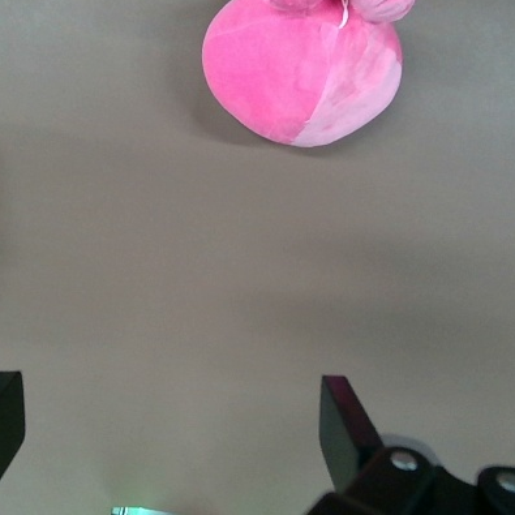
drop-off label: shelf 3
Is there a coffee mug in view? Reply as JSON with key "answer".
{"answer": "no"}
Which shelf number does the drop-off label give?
The drop-off label says shelf 3.
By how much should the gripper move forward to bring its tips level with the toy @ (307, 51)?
Approx. 25.1 centimetres.
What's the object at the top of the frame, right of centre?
It's a pink, rounded plush item, only partly in view.
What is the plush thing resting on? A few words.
a plain grey surface
